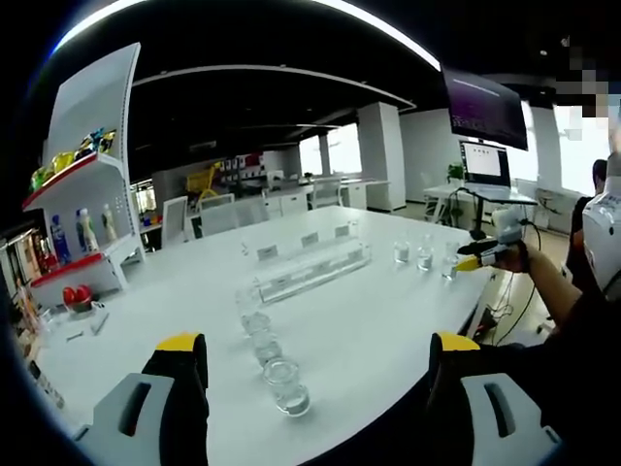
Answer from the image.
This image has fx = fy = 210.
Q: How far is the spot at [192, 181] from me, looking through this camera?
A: Maybe 7.5 feet.
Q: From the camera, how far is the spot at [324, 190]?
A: 9.9 feet or so.
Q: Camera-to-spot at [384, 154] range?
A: Somewhere near 13.6 feet.
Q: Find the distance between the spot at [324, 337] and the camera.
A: I'd estimate 1.1 feet.
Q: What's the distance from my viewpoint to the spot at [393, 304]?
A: Its depth is about 1.3 feet.
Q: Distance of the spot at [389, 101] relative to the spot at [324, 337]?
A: About 17.0 feet.
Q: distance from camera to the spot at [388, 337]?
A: The depth is 1.0 feet.
